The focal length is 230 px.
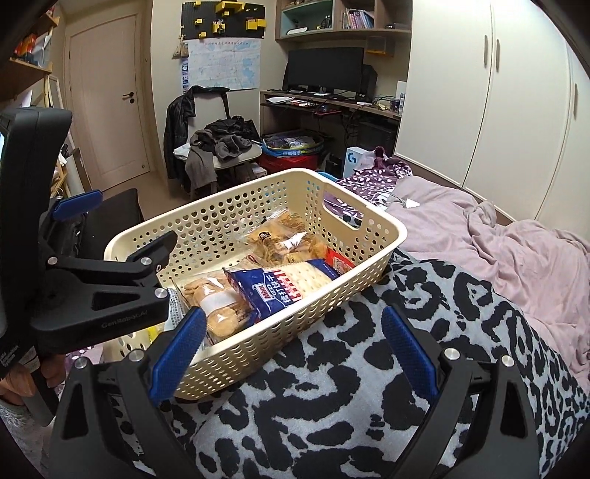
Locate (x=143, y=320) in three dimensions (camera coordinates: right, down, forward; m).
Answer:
(-0.077, 0.039, 0.092)

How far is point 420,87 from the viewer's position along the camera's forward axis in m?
0.839

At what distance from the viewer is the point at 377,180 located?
1042 millimetres

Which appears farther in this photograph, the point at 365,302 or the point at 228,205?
the point at 228,205

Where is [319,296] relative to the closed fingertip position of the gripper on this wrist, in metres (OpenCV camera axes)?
(0.017, 0.000, 0.026)

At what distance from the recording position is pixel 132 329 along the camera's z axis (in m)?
0.088

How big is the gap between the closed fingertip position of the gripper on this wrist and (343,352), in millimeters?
77

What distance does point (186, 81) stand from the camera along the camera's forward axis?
1375 millimetres

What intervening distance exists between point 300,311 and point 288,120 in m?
2.467

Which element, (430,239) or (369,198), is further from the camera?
(369,198)

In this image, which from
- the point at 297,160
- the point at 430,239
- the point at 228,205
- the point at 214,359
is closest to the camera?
the point at 214,359

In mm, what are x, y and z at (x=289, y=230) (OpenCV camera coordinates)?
(-5, -15, 267)

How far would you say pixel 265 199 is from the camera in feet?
1.028

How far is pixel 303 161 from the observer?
1594 mm

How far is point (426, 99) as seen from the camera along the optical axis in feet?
2.809

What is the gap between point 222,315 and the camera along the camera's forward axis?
170mm

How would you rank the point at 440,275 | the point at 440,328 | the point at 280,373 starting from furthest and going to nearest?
the point at 440,275 → the point at 440,328 → the point at 280,373

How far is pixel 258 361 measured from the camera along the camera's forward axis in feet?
0.547

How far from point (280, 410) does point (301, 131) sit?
213.0 centimetres

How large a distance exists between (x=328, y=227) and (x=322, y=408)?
227mm

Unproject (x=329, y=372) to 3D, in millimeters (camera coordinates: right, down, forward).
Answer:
(28, 101, 154)

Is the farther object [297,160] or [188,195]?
[188,195]

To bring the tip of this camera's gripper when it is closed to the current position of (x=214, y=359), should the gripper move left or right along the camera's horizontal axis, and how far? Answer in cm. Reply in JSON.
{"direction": "left", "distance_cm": 5.2}

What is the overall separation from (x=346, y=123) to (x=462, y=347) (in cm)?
167.1

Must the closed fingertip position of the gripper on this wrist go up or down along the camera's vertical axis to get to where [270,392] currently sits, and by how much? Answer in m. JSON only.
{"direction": "down", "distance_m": 0.074}

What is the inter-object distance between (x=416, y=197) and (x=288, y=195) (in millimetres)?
759

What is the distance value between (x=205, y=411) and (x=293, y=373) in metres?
0.103
